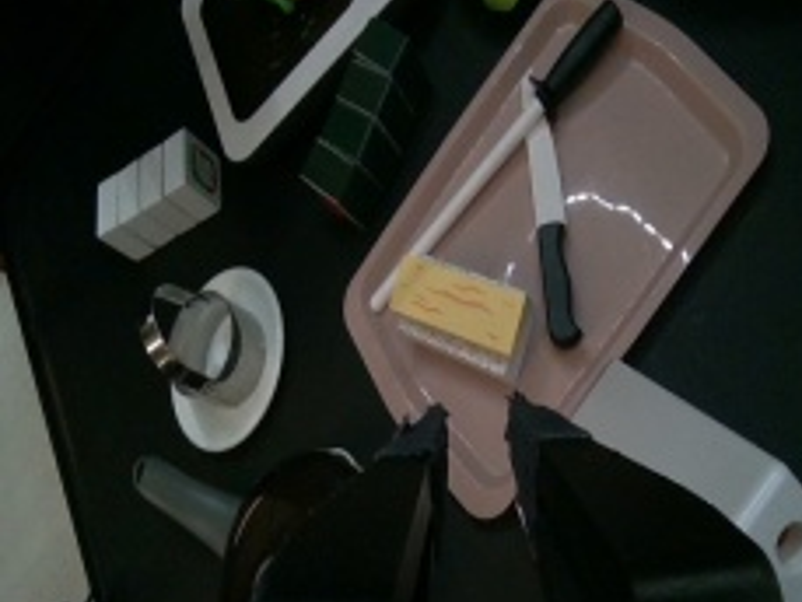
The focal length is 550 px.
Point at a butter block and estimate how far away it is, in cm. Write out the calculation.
Location: (481, 323)
Endpoints: (392, 291), (524, 339)
Size in pixels = √((524 − 392)² + (339 − 291)²) = 140 px
Physical size ≈ 8.1 cm
Distance from the camera = focal length × physical size / size in pixels = 550 × 8.1 / 140 = 31.8 cm
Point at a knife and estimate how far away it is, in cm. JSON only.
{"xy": [548, 204], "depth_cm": 31.8}
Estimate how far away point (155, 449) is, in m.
0.423
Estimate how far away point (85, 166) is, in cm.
52.9
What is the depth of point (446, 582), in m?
0.312
